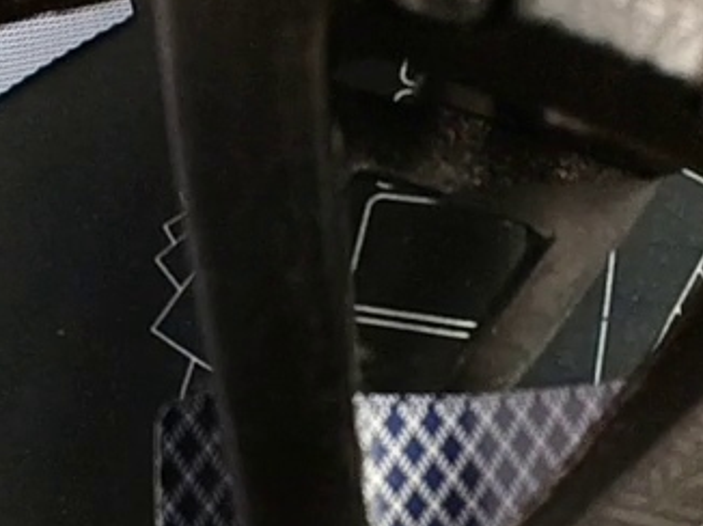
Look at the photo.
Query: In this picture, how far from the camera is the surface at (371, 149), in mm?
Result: I'd estimate 121mm.
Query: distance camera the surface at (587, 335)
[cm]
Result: Close to 16.9cm.
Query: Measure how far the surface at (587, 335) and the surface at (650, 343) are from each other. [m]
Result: The distance is about 0.016m.
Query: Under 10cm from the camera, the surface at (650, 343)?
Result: No.
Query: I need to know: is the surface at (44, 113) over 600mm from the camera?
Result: No.
